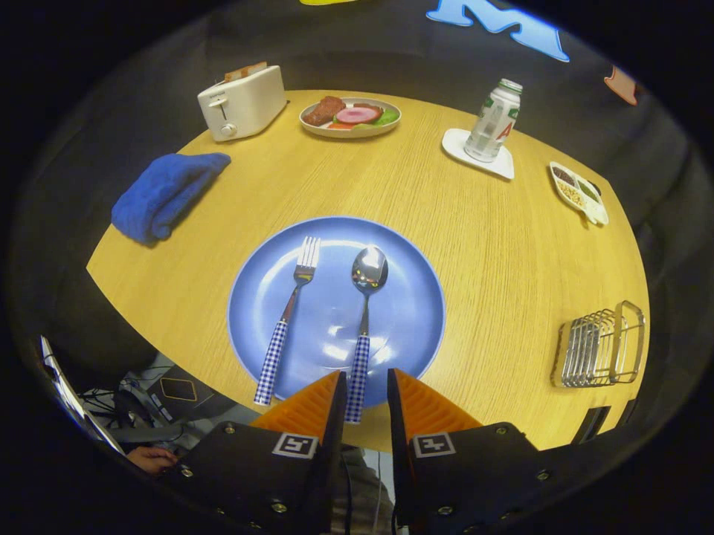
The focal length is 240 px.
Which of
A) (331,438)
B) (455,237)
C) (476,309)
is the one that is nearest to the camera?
(331,438)

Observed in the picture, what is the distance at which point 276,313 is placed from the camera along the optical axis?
222 millimetres

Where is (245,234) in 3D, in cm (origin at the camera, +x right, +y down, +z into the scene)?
(-14.1, -4.9, 28.5)

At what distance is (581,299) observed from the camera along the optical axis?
0.23 m

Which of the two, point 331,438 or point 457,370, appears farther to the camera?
point 457,370

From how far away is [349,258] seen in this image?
255mm

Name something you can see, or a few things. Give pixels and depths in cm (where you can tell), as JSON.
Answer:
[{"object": "wire cutlery holder", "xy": [598, 345]}, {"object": "big blue plate", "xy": [404, 311], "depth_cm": 22.3}, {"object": "spoon", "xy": [364, 330], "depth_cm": 21.2}, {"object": "blue towel", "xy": [164, 194]}, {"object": "white coaster", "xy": [456, 149], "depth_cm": 36.6}, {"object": "fork", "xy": [276, 348], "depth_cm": 18.5}]

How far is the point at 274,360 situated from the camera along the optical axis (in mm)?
177

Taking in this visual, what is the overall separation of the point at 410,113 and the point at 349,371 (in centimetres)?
59.1

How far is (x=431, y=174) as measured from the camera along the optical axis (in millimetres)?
334

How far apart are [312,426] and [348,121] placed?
49.6 cm

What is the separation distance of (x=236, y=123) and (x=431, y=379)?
1.901 ft

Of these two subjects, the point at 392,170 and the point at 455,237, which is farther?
the point at 392,170

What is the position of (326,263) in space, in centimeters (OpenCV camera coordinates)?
(-3.2, -0.5, 25.1)

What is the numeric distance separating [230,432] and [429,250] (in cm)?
26.1

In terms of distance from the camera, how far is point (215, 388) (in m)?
0.19

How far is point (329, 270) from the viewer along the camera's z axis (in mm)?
248

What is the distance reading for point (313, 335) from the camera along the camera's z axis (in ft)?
0.70
